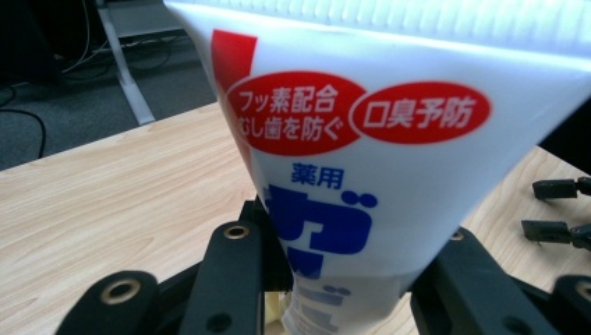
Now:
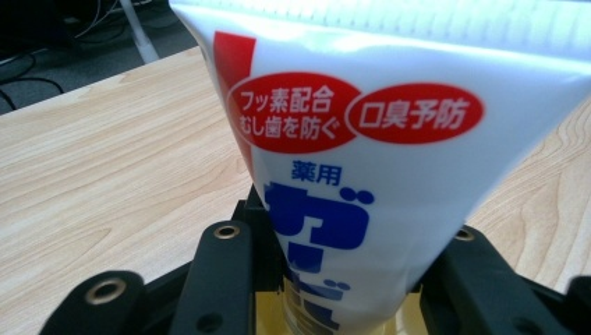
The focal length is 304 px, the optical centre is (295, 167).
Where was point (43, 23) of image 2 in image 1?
[34, 60]
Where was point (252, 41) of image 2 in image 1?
moved
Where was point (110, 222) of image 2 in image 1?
[152, 234]
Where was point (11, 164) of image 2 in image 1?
[70, 190]
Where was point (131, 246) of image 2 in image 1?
[169, 250]
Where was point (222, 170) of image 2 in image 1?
[231, 199]
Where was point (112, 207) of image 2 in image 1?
[151, 223]
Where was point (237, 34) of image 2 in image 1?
moved
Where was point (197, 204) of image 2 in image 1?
[214, 222]
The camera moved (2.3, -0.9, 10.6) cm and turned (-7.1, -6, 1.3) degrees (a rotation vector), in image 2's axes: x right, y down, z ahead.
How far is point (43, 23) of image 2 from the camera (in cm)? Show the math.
Match in image 1: (34, 60)
Lens distortion: small
Corrected for the turn = (34, 60) rotated by (7.1, 6, -1.3) degrees = (71, 32)
Shift in x = 71 − 43 = 28 px
Pixels from centre = 71 − 295 = -224 px
Depth = (focal length × move right − pixels from centre × move ahead) ÷ shift = (304 × 2.3 − (-224) × 10.6) ÷ 28 = (699.2 − (-2374.4)) ÷ 28 = 3073.6 ÷ 28 = 109.8 cm
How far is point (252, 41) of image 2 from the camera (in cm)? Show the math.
Match in image 1: it moved, so can't triangulate
Depth ≈ 4.4 cm
